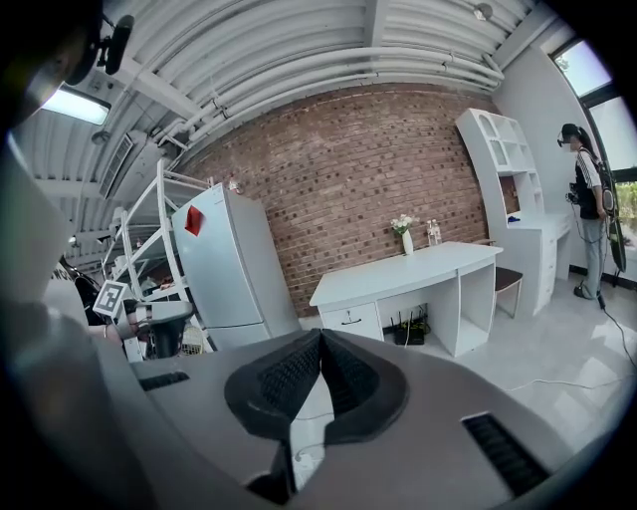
Point to a desk, then give the depth in centimeters.
398,274, 84 centimeters
